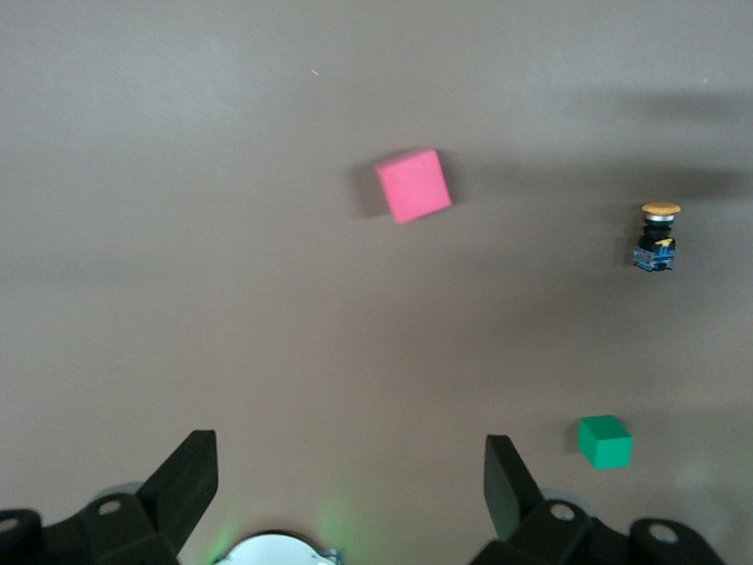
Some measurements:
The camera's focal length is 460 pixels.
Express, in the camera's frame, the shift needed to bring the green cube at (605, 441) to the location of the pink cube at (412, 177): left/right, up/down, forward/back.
left 0.271m, up 0.320m, back 0.149m

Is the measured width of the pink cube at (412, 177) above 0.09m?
no

